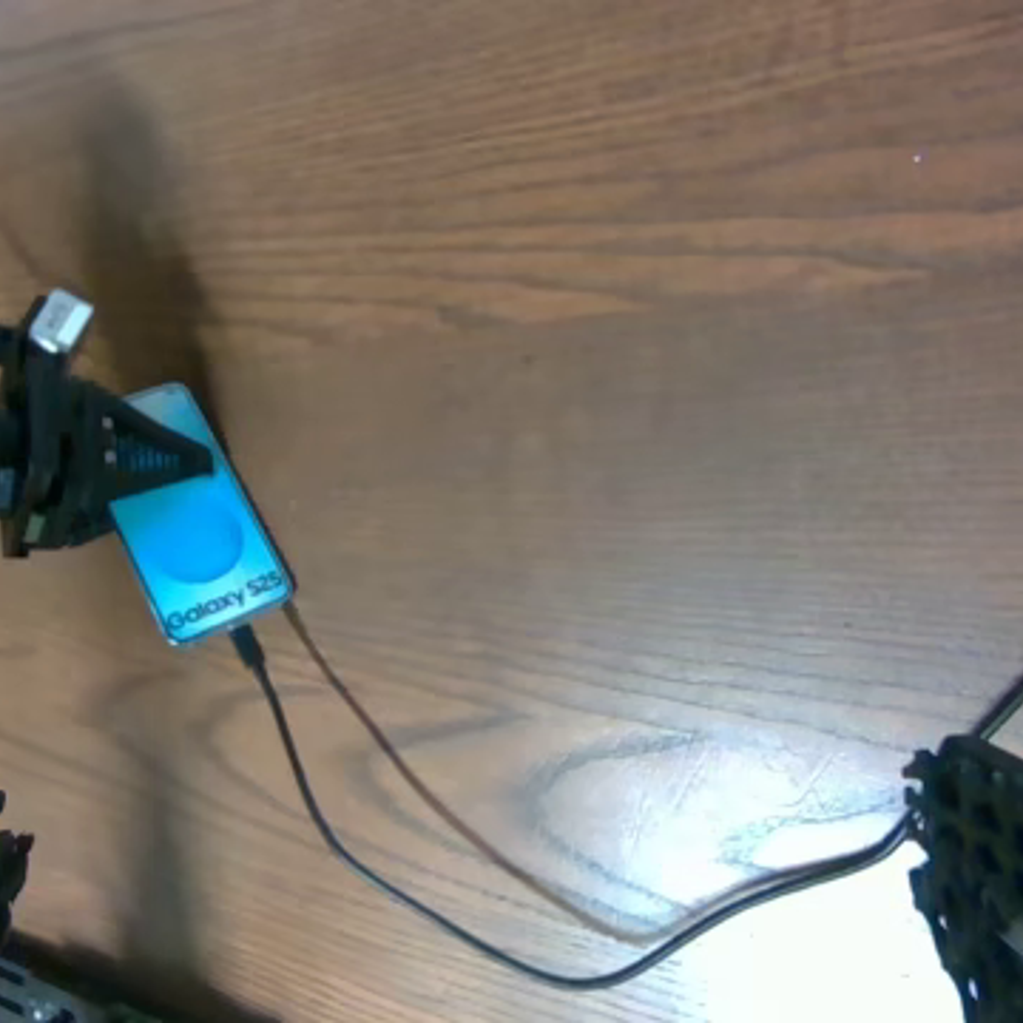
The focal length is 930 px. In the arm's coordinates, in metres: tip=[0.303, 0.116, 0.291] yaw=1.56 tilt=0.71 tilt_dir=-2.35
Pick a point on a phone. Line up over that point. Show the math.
Phone: at (211, 569)
Where the gripper would land: (850, 630)
Offset right in the picture ≈ -0.303 m
Offset up in the picture ≈ 0.018 m
Picture right, in the arm's axes = (cos(yaw), sin(yaw)) = (cos(1.56), sin(1.56)) = (0.011, 1.000)
Picture up, in the arm's axes = (-sin(yaw), cos(yaw)) = (-1.000, 0.011)
Move = offset right · picture right + offset up · picture up = -0.303 · (0.011, 1.000) + 0.018 · (-1.000, 0.011) = (-0.021, -0.303) m
New position = tip + move = (0.303, 0.116) + (-0.021, -0.303) = (0.282, -0.187) m
Distance to move = √((-0.021)² + (-0.303)²) = 0.304 m
Lined up before moving (within 0.02 m)? 0.304 ≥ 0.02, so no
